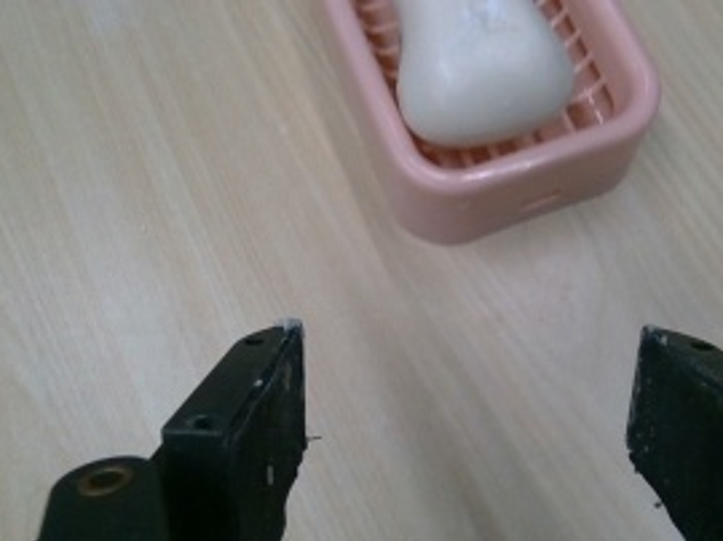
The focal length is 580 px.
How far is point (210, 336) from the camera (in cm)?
18.7
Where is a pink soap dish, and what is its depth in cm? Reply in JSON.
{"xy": [461, 194], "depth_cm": 16.5}
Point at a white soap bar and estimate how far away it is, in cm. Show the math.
Location: (486, 76)
Endpoints: (400, 73), (571, 73)
Size in the image = 571 - 400 = 171 px
Real size ≈ 4.8 cm
Depth = focal length * real size / size in the image = 580 * 4.8 / 171 = 16.3 cm
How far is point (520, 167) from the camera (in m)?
0.165
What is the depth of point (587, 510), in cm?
17.1
